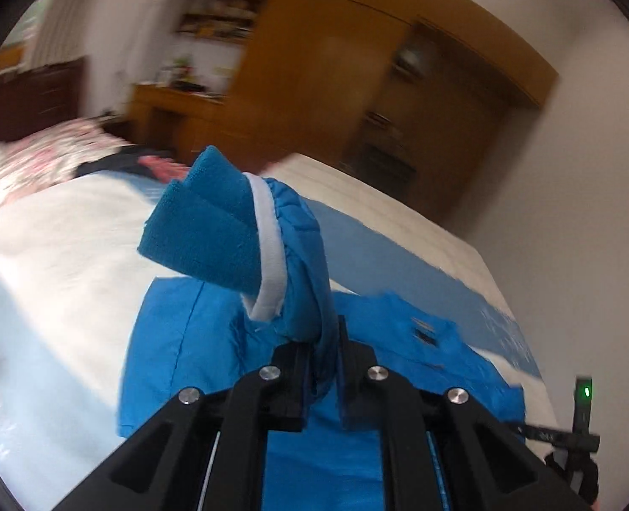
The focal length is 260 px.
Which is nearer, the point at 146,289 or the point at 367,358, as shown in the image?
the point at 367,358

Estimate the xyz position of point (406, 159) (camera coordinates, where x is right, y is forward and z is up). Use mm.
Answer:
(913, 2362, 972)

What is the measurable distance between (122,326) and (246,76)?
206.3 centimetres

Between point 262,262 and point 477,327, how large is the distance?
653 millimetres

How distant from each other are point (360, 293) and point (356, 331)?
0.337 feet

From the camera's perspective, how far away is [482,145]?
210.8cm

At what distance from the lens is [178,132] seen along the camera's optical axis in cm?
191.0

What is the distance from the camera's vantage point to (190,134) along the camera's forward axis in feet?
6.268

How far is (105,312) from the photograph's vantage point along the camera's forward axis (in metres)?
0.224

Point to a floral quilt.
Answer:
(38, 161)

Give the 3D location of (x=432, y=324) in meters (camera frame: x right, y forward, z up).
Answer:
(0.235, 0.464, -0.136)

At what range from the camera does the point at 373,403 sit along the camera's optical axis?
0.221 ft

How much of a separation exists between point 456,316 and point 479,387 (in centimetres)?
21.0

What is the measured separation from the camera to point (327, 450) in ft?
0.683

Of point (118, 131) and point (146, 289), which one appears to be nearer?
point (146, 289)

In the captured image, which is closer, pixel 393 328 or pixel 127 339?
pixel 127 339

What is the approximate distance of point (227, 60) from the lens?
2.018 meters

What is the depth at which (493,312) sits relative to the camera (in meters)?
0.660

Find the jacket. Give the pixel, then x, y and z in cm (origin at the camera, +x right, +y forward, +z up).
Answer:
(186,334), at (-13.9, 24.7, -8.5)
